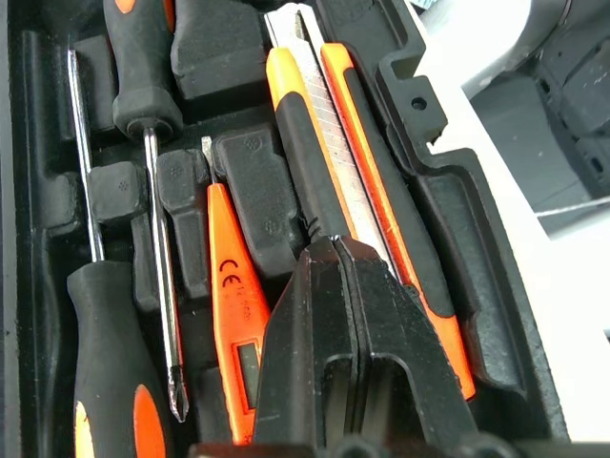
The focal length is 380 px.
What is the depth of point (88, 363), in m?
0.10
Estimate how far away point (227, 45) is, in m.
0.13
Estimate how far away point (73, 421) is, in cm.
10.2
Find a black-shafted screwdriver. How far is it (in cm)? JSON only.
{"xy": [147, 114], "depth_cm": 12.7}
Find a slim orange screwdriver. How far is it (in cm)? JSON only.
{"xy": [240, 309], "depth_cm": 10.8}
